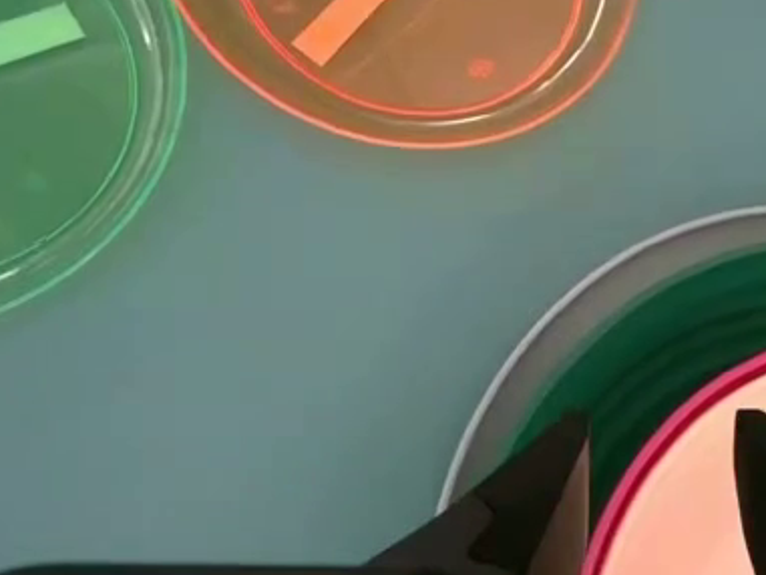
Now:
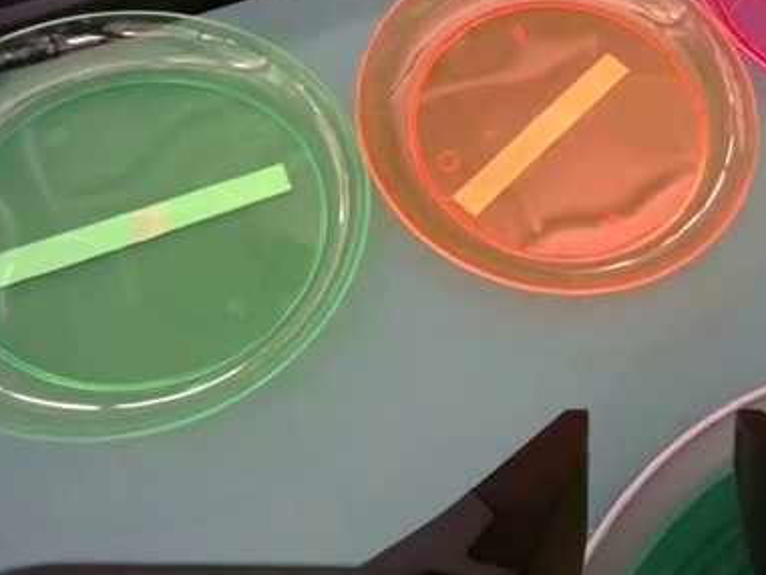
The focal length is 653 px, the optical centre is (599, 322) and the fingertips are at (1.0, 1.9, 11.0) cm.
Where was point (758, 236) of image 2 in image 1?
[641, 78]
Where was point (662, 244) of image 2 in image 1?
[536, 90]
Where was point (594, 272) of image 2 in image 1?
[462, 124]
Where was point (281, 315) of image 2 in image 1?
[93, 191]
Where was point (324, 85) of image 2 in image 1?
out of view
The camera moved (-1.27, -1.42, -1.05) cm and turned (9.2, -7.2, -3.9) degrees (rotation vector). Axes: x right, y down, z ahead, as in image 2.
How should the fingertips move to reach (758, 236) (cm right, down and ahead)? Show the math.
Match in image 1: (641, 78)
Lens distortion: small
With the camera's turn undone = (641, 78) rotated by (-9.2, 7.2, 3.9) degrees = (733, 195)
Parallax in y = 195 - 236 = -41 px
Pixels from centre = 195 - 322 = -127 px
Depth = (focal length * move down - pixels from centre * move ahead) / parallax = (653 * (-1.42) - (-127) * (-1.05)) / (-41) = (-927.26 - 133.35) / (-41) = -1060.61 / (-41) = 25.9 cm
Right of the camera = (x - centre x) * depth / focal length = (758 - 599) * 25.9 / 653 = 6.3 cm
Down from the camera = (y - centre y) * depth / focal length = (236 - 322) * 25.9 / 653 = -3.4 cm
From the fingertips = (right, down, depth) - fingertips = (6.3, -3.4, 25.9) - (1.0, 1.9, 11.0) = (5.3, -5.3, 14.9) cm
Between the fingers? no
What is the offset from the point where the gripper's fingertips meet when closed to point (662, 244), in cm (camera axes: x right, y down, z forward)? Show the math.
Match in image 1: (536, 90)
Lens distortion: small
With the camera's turn undone = (536, 90) rotated by (-9.2, 7.2, 3.9) degrees = (631, 202)
Parallax in y = 202 - 244 = -42 px
Pixels from centre = 202 - 322 = -120 px
Depth = (focal length * move down - pixels from centre * move ahead) / parallax = (653 * (-1.42) - (-120) * (-1.05)) / (-42) = (-927.26 - 126) / (-42) = -1053.26 / (-42) = 25.1 cm
Right of the camera = (x - centre x) * depth / focal length = (662 - 599) * 25.1 / 653 = 2.4 cm
Down from the camera = (y - centre y) * depth / focal length = (244 - 322) * 25.1 / 653 = -3.0 cm
From the fingertips = (right, down, depth) - fingertips = (2.4, -3.0, 25.1) - (1.0, 1.9, 11.0) = (1.4, -4.9, 14.1) cm
Between the fingers? no
